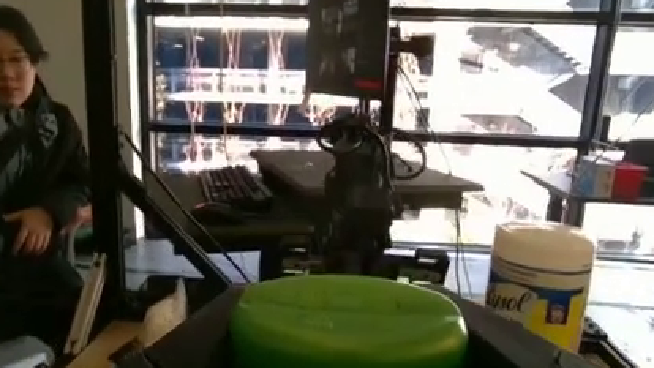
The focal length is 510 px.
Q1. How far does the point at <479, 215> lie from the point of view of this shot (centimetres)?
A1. The point at <479, 215> sits about 359.4 centimetres away.

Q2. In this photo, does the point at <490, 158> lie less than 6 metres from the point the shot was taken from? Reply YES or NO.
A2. YES

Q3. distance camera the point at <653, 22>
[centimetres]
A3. The camera is 338.6 centimetres from the point at <653, 22>.

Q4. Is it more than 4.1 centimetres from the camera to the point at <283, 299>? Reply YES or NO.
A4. YES

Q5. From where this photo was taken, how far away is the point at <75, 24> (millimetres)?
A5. Its depth is about 3012 millimetres.

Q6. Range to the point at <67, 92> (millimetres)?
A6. 3094 millimetres, roughly.

